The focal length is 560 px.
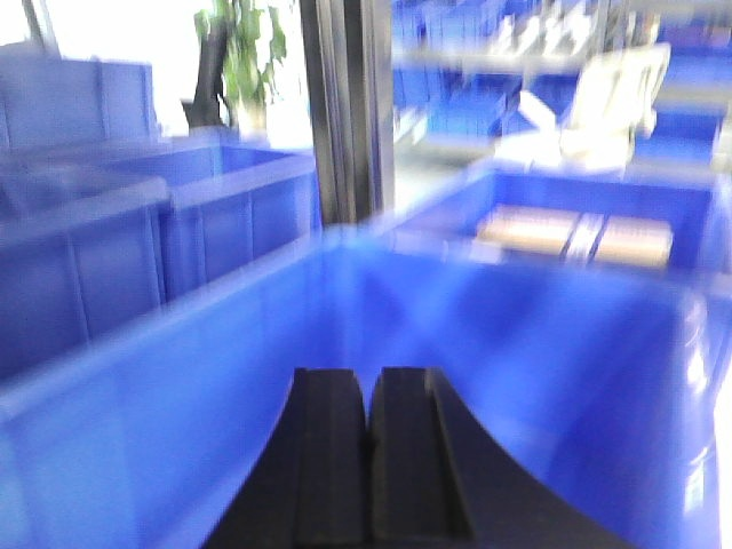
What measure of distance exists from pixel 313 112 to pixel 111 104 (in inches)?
17.40

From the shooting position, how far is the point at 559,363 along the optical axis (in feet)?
1.599

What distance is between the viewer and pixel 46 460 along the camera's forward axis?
298mm

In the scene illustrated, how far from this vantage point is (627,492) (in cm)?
44.1

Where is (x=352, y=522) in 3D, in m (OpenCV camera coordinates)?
(-0.002, 0.035, 0.075)

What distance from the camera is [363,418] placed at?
0.102m

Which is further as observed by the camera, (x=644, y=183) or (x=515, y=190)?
(x=515, y=190)

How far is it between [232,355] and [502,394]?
250 millimetres

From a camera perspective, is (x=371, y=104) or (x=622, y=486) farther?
(x=371, y=104)

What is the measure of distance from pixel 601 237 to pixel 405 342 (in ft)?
1.352

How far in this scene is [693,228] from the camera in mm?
796

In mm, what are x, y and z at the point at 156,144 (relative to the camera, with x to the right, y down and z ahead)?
(-377, -201, 1005)

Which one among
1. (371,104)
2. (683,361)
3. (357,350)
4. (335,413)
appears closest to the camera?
(335,413)

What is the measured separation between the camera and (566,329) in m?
0.476

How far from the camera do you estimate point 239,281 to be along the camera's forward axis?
440 mm

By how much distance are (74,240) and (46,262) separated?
0.034 meters

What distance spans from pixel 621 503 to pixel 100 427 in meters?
0.373

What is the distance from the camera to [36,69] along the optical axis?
2.921 ft

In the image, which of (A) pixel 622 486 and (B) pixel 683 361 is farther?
(A) pixel 622 486

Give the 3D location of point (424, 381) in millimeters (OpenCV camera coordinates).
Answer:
(11, 24, 108)

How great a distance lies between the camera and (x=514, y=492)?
3.01 inches

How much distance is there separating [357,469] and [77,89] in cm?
103.1

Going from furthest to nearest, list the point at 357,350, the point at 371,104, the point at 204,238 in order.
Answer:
the point at 371,104
the point at 204,238
the point at 357,350
